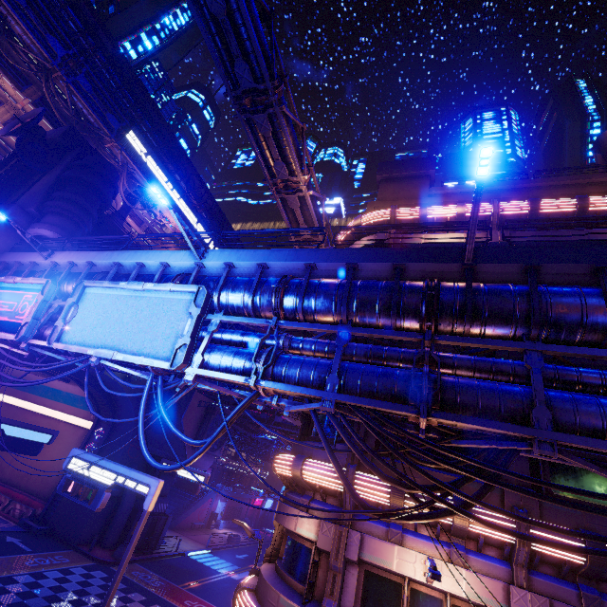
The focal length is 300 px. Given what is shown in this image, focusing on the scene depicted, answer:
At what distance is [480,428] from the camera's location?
7258 mm

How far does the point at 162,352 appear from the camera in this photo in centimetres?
1051

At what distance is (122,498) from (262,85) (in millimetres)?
33174

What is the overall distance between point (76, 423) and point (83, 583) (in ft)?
55.9

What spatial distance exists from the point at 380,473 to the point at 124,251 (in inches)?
572

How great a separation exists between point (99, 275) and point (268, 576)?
14714mm

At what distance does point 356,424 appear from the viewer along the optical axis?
11750 mm

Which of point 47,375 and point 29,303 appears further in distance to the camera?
point 47,375

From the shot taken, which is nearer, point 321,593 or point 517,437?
point 517,437

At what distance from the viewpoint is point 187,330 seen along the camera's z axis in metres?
10.5

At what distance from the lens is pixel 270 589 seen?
10344 mm

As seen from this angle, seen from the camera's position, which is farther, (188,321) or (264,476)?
(264,476)

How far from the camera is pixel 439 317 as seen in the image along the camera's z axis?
878cm

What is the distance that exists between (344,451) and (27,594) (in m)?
21.0

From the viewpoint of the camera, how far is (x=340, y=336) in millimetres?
9625

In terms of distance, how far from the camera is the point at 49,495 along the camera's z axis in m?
27.8

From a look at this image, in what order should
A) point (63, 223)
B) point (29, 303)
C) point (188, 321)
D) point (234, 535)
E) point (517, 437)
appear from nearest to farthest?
point (517, 437)
point (188, 321)
point (29, 303)
point (63, 223)
point (234, 535)

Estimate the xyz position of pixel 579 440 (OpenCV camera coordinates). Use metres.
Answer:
(5.92, 2.93, 6.50)

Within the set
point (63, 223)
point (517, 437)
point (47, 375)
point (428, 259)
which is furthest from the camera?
point (47, 375)

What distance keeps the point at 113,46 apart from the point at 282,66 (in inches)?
1427

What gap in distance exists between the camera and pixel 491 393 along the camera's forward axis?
7727 millimetres

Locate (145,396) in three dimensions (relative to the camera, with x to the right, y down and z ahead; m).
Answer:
(-6.13, 3.63, 11.78)

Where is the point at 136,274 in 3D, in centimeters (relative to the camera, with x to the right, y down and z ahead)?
(-764, -132, 1384)
